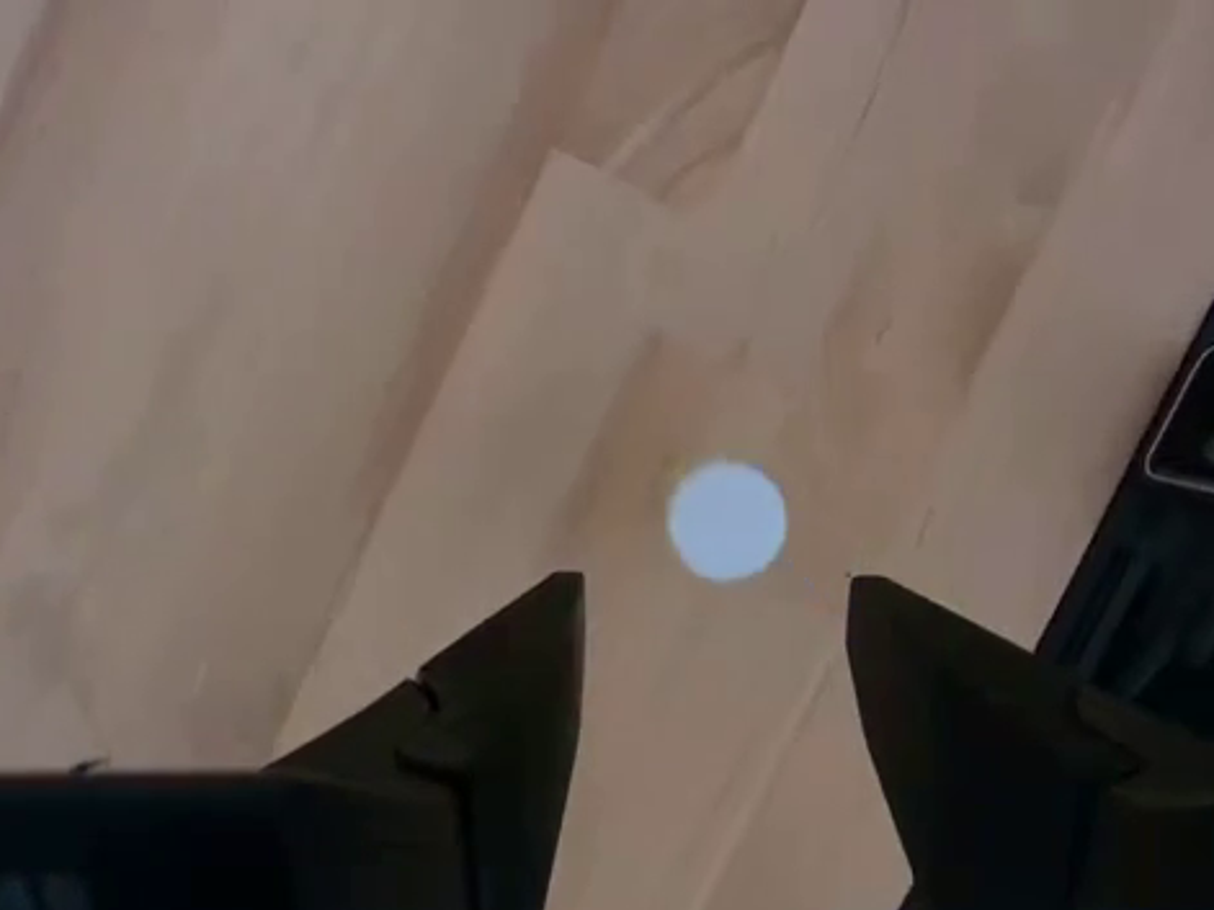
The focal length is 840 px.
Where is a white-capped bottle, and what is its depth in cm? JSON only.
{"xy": [728, 524], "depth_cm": 18.3}
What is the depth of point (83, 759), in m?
0.246
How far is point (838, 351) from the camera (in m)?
0.244
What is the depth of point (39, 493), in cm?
23.6
